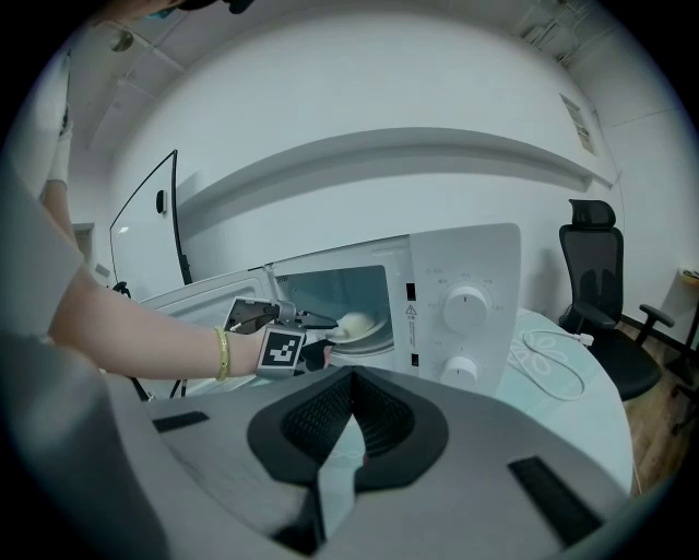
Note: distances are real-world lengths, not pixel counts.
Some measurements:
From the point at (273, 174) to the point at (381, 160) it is 56.1 centimeters.
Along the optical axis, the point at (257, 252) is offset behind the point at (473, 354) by 69.8 centimeters.
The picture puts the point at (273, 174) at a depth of 73.6 centimeters.
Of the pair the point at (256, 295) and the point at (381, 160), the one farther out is the point at (381, 160).
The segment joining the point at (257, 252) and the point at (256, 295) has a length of 60.2 centimeters.
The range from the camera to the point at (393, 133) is 55.9 centimeters.
